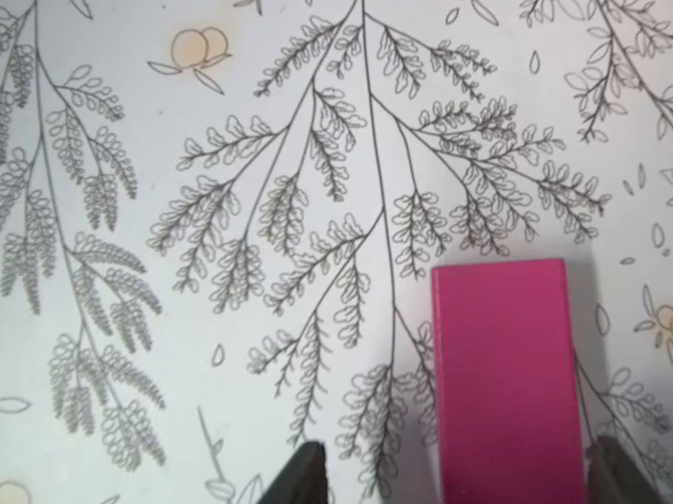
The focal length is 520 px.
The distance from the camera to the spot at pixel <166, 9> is 0.139 m.
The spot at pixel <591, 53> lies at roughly 0.120 m from the camera.
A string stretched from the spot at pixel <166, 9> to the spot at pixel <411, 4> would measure 0.063 m.
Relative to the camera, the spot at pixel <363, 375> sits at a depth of 0.125 m.
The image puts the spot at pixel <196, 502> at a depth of 0.129 m.
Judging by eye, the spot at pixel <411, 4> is 0.128 m from the camera.
